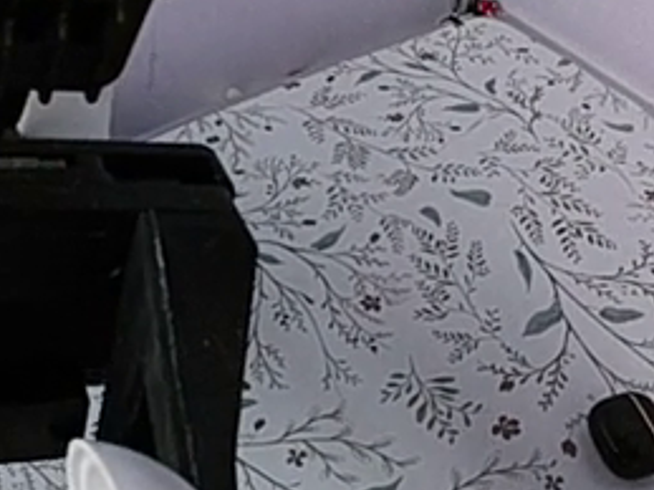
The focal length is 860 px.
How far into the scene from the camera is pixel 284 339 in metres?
0.55

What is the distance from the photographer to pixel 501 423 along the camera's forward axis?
49.2 centimetres

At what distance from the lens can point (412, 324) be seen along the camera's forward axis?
1.815ft

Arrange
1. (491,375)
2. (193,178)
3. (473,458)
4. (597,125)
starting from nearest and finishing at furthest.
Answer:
1. (193,178)
2. (473,458)
3. (491,375)
4. (597,125)

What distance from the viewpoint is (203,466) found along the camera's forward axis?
0.421 feet

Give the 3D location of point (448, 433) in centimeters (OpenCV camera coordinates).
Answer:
(7.1, 10.9, 49.0)

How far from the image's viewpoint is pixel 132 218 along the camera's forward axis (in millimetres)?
155

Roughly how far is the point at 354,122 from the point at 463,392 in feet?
0.96

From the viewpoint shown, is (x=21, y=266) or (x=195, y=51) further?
(x=195, y=51)

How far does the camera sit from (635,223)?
0.62 m

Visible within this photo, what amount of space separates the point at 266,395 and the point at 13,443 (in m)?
0.35

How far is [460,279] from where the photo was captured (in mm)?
580

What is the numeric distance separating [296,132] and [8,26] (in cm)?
60.0

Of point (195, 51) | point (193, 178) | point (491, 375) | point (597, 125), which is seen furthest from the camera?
point (195, 51)

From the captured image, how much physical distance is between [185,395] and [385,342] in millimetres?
414

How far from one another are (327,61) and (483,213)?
1.049 feet

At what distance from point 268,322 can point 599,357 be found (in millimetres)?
215

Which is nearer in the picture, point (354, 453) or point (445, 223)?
point (354, 453)

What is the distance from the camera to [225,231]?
6.19 inches

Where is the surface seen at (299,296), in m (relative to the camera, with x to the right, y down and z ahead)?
(-0.019, 0.035, 0.575)

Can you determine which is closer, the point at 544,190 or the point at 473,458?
the point at 473,458

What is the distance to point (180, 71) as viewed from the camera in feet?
2.59

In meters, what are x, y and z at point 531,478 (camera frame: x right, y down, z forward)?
(0.116, 0.130, 0.464)
